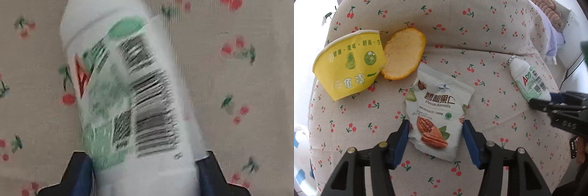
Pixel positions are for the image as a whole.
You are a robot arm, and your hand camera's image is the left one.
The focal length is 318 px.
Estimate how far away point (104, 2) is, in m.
0.119
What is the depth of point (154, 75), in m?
0.110
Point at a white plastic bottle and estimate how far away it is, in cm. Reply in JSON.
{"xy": [131, 99], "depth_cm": 11.0}
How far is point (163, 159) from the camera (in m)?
0.102
